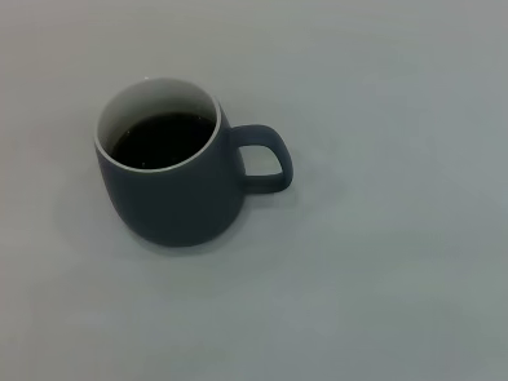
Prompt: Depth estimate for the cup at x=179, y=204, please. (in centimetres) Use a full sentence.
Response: The cup at x=179, y=204 is at a depth of 51 centimetres.

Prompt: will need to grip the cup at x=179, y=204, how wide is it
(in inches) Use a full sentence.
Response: Measured across, the cup at x=179, y=204 comes to 4 inches.

